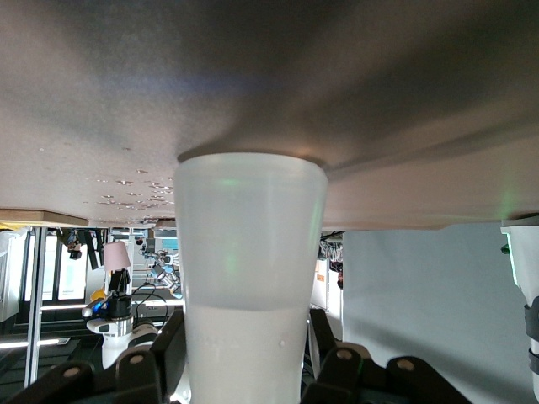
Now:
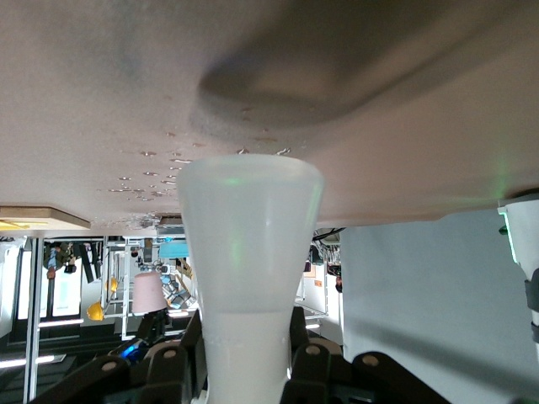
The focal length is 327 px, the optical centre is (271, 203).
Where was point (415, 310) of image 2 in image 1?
[415, 314]
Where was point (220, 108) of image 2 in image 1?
[192, 155]
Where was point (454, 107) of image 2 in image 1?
[450, 161]
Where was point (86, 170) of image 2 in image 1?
[68, 189]
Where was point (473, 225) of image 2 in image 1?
[478, 232]
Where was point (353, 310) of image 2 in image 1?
[353, 308]
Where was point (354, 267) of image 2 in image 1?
[356, 266]
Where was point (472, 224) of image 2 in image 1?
[477, 230]
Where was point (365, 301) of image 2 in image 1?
[365, 301]
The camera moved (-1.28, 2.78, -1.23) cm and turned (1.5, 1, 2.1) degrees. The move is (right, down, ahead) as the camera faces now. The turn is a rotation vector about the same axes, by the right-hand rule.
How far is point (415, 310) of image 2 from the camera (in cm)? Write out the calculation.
In image 1: (415, 314)
Lens distortion: small
Without the rotation = (415, 314) rotated by (-1.5, -1, -2.1) degrees = (414, 317)
Parallax in y = 317 - 310 = 7 px, too small to triangulate
Depth by eye: about 164.0 cm
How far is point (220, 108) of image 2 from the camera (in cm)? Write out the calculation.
In image 1: (192, 155)
Lens distortion: small
Without the rotation = (192, 155) rotated by (-1.5, -1, -2.1) degrees = (185, 167)
Parallax in y = 167 - 108 = 59 px
Pixels from centre = 167 - 203 = -36 px
Depth = (focal length * move down - pixels from centre * move ahead) / parallax = (327 * 2.78 - (-36) * (-1.23)) / 59 = (909.06 - 44.28) / 59 = 864.78 / 59 = 14.7 cm
